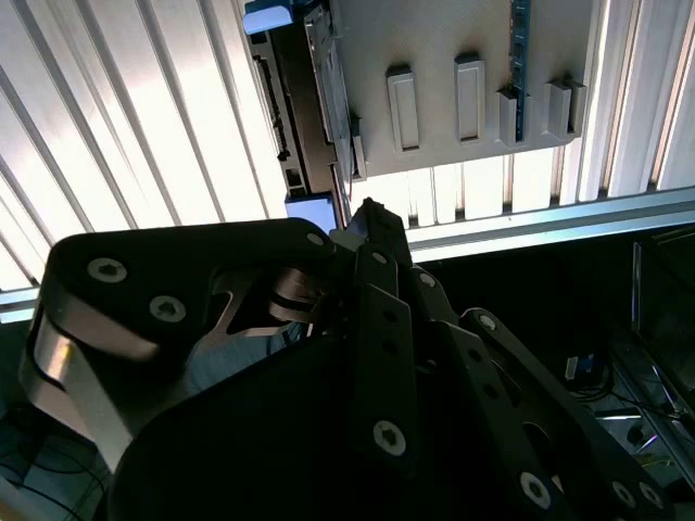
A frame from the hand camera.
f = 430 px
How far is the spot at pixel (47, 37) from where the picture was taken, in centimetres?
In this image, the depth of the spot at pixel (47, 37) is roughly 28.6 centimetres.

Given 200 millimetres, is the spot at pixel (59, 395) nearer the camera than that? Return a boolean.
true

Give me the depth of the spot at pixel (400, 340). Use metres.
The spot at pixel (400, 340) appears at a camera distance of 0.087 metres.

